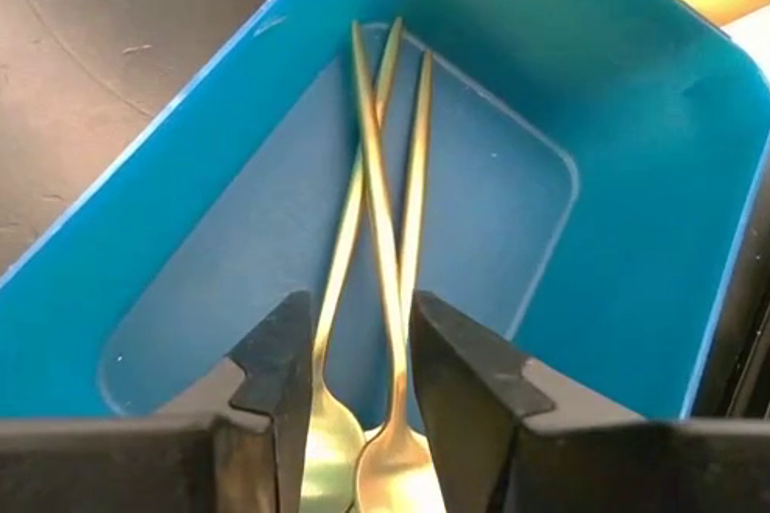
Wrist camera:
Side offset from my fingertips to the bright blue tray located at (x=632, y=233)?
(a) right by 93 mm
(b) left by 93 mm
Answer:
(a)
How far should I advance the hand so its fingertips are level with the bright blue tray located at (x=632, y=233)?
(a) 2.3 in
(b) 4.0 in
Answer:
(a)
